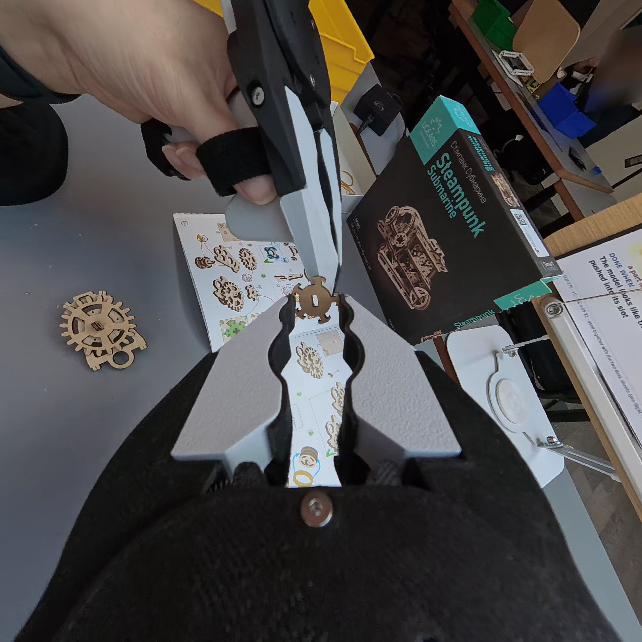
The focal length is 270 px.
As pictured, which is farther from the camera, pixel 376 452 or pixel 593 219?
pixel 593 219

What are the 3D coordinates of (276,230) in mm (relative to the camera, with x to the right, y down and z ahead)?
(-25, -50, 148)

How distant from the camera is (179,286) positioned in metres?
0.249

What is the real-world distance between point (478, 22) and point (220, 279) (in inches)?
92.35

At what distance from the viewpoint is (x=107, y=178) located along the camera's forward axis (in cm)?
25.5

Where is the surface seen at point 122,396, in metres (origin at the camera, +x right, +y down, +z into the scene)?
(-0.148, 0.057, 0.201)

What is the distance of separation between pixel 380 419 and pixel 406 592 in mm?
34

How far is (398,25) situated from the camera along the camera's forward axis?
9.925 feet

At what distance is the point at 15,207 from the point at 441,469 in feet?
1.098

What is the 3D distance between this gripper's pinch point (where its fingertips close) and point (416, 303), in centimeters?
18.5

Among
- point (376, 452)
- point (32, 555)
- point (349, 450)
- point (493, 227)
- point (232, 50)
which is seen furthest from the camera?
point (349, 450)

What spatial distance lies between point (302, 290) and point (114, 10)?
14.0 cm

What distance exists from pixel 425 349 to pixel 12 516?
1.276 feet

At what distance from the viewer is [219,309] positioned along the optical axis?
0.796ft

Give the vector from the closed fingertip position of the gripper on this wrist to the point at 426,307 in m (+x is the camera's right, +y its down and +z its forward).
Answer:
(0.116, -0.002, 0.139)

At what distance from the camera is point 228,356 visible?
0.092 m

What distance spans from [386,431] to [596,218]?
33.6 cm

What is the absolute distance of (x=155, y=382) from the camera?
0.214 meters

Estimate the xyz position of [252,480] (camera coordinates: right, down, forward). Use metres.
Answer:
(-0.014, 0.034, 0.057)

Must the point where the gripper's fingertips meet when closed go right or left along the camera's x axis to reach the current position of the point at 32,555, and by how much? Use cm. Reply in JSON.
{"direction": "left", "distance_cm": 16.6}

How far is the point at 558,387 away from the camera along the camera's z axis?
1.062 meters

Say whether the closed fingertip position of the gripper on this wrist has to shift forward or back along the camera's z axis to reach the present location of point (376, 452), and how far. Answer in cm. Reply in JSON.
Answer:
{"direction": "back", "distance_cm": 8.4}

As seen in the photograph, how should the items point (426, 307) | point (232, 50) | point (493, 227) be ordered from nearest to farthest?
point (232, 50)
point (493, 227)
point (426, 307)

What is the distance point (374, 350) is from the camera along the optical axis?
0.095 m

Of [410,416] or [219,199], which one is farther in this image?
[219,199]

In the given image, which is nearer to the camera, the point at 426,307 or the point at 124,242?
the point at 124,242

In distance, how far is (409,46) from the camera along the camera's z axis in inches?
115.65
